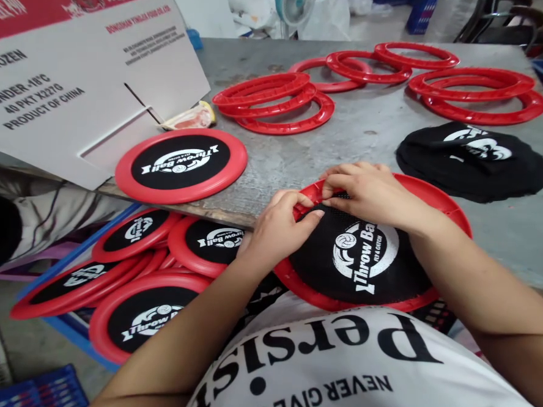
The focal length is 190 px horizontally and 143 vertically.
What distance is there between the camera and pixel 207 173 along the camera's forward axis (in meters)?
0.442

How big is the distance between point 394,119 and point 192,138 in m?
0.546

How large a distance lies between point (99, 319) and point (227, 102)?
2.583 feet

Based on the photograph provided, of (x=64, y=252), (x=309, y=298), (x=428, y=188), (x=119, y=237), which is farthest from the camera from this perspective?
(x=64, y=252)

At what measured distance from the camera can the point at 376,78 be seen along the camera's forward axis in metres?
0.587

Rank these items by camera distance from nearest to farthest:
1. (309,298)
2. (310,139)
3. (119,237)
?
1. (309,298)
2. (310,139)
3. (119,237)

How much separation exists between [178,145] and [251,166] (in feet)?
0.669

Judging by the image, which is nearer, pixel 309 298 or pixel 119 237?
pixel 309 298

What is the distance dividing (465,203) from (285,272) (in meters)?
0.381

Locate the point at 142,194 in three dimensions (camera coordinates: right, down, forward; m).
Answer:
(-0.273, -0.024, 0.444)

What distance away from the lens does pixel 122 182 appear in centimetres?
46.3

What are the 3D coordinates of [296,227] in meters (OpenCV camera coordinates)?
(0.032, 0.039, 0.238)

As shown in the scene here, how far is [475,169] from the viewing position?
0.337 meters

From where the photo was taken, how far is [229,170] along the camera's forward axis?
44.2 centimetres

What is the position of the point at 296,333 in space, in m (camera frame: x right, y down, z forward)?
(0.025, 0.167, 0.186)

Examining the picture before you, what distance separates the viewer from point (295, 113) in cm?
56.5

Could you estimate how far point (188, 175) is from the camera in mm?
446

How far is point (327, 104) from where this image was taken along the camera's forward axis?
21.33 inches

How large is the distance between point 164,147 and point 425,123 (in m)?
0.684

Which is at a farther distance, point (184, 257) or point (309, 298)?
point (184, 257)

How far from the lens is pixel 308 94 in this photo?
0.524m

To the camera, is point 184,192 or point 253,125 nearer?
point 184,192

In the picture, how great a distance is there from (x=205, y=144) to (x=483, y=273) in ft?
1.870
